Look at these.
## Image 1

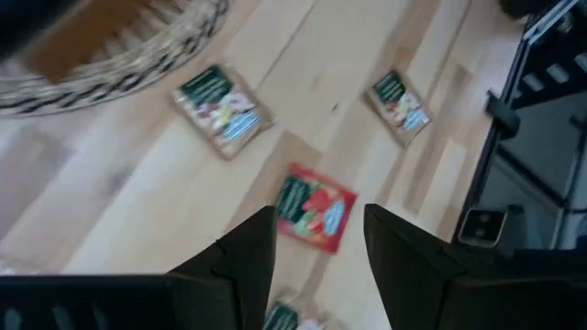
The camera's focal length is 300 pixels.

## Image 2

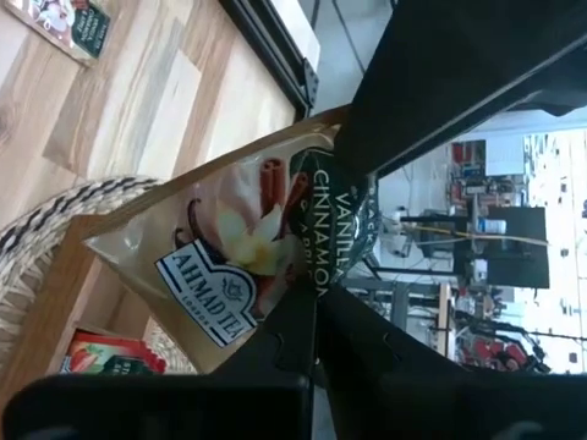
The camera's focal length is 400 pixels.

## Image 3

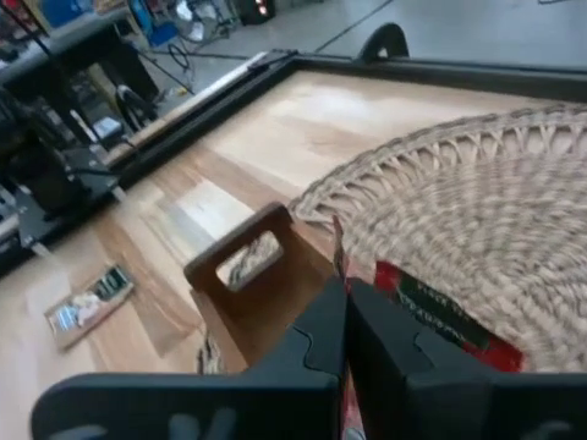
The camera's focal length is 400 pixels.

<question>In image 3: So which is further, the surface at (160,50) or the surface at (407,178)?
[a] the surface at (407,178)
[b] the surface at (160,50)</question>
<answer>[b] the surface at (160,50)</answer>
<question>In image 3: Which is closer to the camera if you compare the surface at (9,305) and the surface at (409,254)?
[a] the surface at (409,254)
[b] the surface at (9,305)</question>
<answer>[a] the surface at (409,254)</answer>
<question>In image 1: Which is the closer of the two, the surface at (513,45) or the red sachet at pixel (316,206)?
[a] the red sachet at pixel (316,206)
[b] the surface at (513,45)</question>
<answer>[a] the red sachet at pixel (316,206)</answer>
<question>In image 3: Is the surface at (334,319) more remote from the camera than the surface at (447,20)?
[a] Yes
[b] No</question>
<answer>[b] No</answer>
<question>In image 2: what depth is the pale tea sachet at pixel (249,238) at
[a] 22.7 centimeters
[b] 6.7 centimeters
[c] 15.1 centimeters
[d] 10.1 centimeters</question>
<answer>[d] 10.1 centimeters</answer>
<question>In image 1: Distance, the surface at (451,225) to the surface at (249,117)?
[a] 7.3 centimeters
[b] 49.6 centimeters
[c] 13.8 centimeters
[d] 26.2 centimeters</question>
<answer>[d] 26.2 centimeters</answer>
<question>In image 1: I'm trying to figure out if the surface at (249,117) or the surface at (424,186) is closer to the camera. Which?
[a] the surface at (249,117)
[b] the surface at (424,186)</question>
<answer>[a] the surface at (249,117)</answer>
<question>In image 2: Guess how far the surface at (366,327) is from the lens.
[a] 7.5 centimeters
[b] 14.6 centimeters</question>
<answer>[a] 7.5 centimeters</answer>
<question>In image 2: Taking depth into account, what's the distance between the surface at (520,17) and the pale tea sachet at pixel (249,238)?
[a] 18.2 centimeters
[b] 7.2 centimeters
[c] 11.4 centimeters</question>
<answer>[b] 7.2 centimeters</answer>
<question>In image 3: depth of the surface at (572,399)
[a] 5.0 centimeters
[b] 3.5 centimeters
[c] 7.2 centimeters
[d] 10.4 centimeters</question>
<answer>[b] 3.5 centimeters</answer>
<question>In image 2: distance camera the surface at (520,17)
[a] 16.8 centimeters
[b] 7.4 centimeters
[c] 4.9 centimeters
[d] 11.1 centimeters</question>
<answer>[b] 7.4 centimeters</answer>
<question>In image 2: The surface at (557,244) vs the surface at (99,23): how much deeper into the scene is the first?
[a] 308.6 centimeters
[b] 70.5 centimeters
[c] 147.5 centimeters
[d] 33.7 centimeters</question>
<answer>[a] 308.6 centimeters</answer>
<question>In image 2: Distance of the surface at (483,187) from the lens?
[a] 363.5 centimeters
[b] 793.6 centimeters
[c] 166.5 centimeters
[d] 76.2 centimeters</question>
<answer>[a] 363.5 centimeters</answer>
